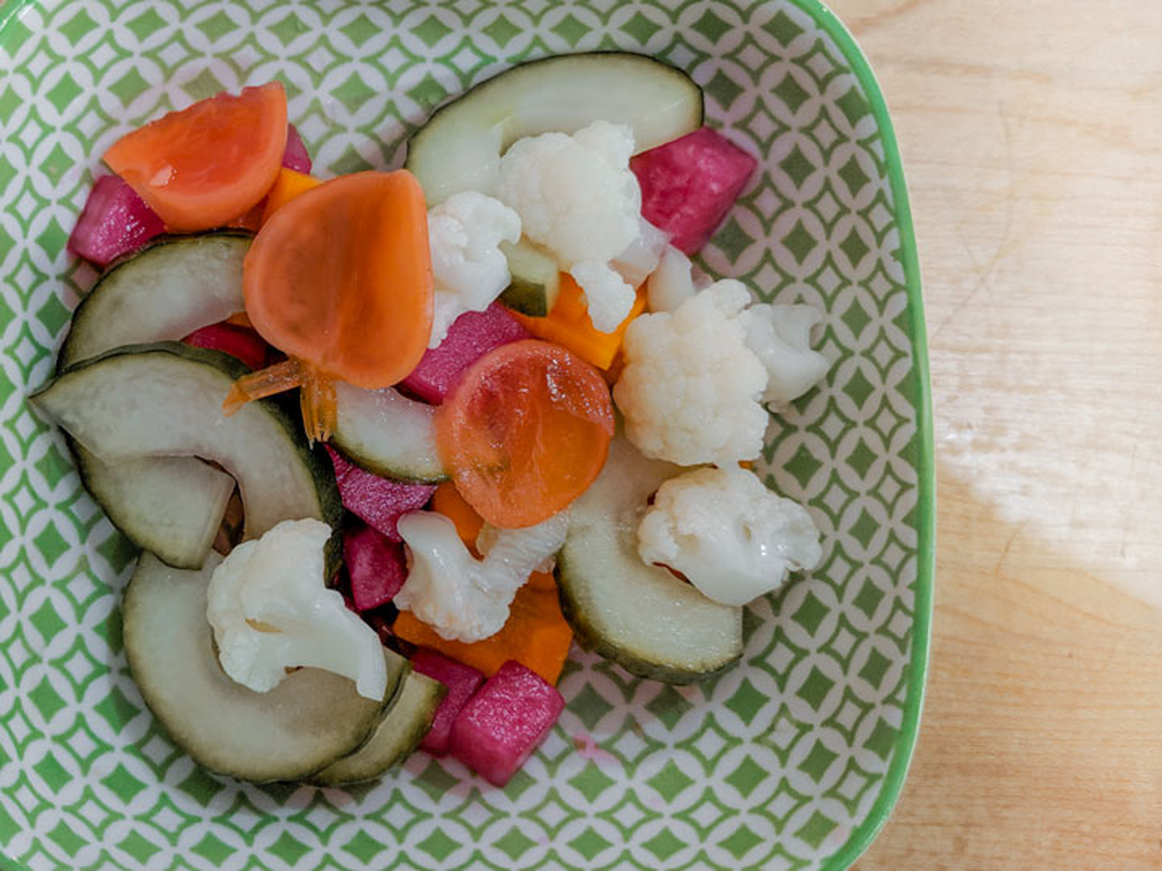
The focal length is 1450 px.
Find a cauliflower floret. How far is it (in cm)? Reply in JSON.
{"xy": [580, 207], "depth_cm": 21.5}
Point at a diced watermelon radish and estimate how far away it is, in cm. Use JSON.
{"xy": [691, 184], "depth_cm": 22.7}
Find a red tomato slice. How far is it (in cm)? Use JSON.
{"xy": [525, 433], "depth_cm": 22.0}
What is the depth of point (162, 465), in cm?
21.6
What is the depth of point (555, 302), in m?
0.22
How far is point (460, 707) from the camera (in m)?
0.23
